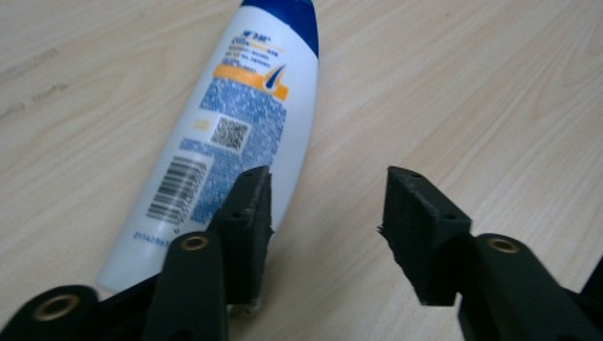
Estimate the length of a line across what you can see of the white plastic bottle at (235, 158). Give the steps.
Actual span ≈ 5.9 cm
Endpoints: (175, 128), (293, 188)
Apparent span = √((293 − 175)² + (188 − 128)²) = 132 px
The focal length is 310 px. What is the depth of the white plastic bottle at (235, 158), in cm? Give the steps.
Distance from the camera = focal length × actual span ÷ apparent span = 310 × 5.9 ÷ 132 = 13.9 cm
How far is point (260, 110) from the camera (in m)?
0.139
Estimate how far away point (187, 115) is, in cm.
13.6
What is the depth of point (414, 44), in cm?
20.9
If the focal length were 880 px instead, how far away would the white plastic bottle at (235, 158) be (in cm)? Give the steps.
Distance from the camera = focal length × actual span ÷ apparent span = 880 × 5.9 ÷ 132 = 39.3 cm
